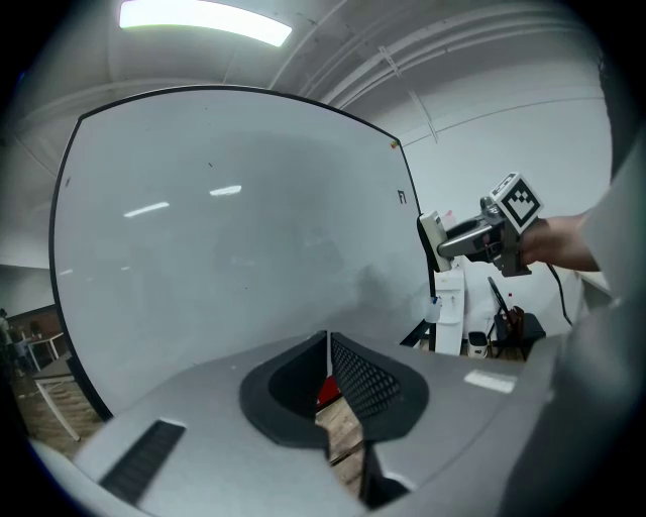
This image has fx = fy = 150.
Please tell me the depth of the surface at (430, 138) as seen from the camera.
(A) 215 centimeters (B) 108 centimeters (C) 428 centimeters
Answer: B
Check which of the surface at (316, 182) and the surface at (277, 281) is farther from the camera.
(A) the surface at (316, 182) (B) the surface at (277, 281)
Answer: A
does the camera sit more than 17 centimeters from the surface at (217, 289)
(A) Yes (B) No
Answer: A
